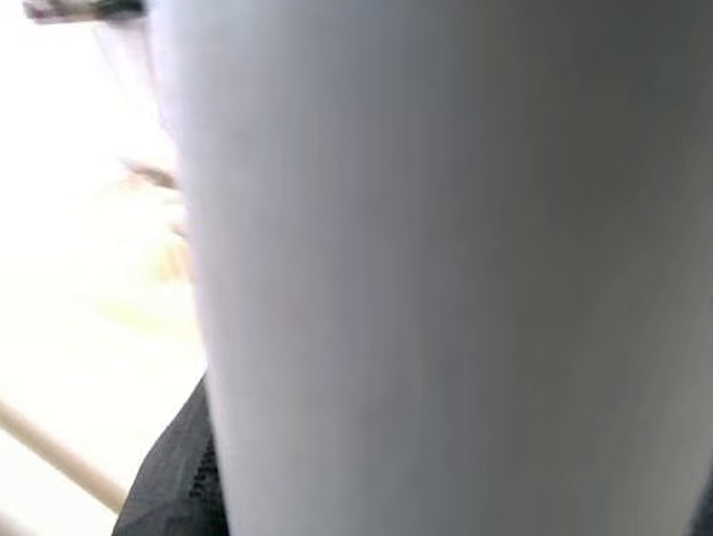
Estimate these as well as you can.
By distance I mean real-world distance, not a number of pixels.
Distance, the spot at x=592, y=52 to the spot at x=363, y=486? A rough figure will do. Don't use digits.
five centimetres
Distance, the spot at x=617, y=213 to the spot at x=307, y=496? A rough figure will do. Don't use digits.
four centimetres
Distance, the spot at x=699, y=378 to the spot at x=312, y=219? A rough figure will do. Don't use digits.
four centimetres
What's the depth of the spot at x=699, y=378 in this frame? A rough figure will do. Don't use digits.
six centimetres
